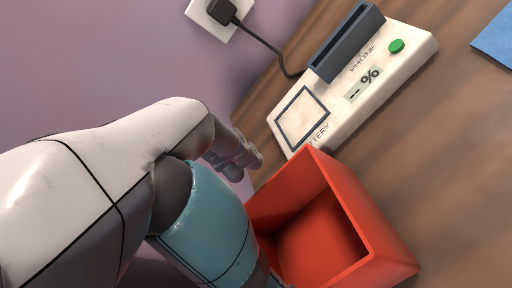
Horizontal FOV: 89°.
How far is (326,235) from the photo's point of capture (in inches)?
10.26

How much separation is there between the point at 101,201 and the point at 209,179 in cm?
4.0

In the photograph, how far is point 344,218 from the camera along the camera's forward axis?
0.829ft

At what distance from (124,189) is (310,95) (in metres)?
0.28

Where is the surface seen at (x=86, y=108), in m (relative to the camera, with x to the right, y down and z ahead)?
(-0.309, -0.065, 0.475)

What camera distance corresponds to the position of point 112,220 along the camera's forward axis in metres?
0.07

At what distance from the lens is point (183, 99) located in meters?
0.14

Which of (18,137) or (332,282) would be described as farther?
(18,137)

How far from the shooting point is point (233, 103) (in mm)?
545

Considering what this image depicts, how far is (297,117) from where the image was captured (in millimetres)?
332

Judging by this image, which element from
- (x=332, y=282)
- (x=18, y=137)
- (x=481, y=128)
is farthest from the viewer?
(x=18, y=137)

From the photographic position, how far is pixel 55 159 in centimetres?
6.8

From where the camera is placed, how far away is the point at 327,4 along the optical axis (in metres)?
0.43

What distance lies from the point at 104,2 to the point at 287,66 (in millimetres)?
297

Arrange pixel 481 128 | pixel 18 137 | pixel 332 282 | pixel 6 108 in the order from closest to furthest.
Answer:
pixel 332 282
pixel 481 128
pixel 6 108
pixel 18 137

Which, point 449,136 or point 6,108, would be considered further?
point 6,108

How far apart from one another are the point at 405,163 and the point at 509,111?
78 millimetres

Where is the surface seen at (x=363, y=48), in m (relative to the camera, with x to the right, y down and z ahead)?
(0.120, -0.106, 0.290)

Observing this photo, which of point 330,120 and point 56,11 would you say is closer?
point 330,120

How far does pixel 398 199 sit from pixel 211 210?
0.627 ft

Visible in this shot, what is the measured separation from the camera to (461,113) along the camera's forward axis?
0.700 ft

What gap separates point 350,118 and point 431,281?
0.505 feet

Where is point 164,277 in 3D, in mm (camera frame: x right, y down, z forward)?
(-309, 451, 879)
